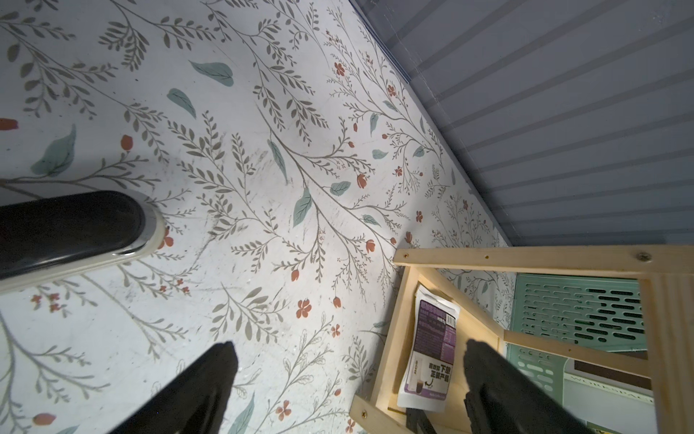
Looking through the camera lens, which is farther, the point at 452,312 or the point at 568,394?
the point at 568,394

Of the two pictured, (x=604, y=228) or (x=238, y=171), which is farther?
(x=604, y=228)

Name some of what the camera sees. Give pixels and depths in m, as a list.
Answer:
- file organizer [564,311]: 0.472 m
- worktop [243,169]: 0.210 m
- shelf [526,259]: 0.203 m

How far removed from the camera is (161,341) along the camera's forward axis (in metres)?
0.165

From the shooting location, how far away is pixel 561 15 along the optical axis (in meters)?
0.279

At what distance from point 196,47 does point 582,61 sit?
43.0cm

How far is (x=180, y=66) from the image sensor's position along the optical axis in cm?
18.9

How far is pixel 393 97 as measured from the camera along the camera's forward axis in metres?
0.348

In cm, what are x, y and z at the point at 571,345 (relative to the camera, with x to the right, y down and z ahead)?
(34.5, 18.5, 37.3)

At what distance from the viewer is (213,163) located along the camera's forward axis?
19.6cm

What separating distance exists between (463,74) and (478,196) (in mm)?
235

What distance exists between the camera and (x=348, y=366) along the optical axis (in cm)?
25.6

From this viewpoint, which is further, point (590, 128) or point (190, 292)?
point (590, 128)

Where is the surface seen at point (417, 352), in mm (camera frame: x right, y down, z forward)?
(80, 145, 277)

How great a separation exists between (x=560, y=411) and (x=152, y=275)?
214 mm

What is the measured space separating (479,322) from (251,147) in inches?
15.99

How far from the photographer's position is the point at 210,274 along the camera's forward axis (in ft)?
0.614

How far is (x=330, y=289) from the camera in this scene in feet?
0.827
